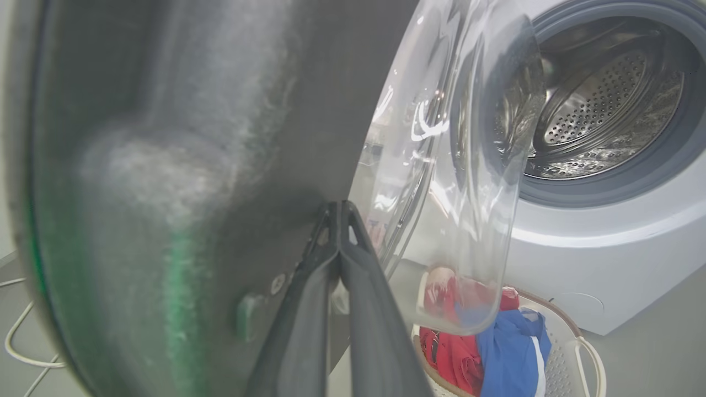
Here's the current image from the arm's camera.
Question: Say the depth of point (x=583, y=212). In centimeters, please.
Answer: 48 cm

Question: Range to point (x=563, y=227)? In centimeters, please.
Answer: 51 cm

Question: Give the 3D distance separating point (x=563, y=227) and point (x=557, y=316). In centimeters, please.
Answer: 17 cm

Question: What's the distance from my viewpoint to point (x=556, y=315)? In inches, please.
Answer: 20 in

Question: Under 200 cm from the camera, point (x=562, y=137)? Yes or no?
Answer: yes

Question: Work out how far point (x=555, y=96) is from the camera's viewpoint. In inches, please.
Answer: 28 in

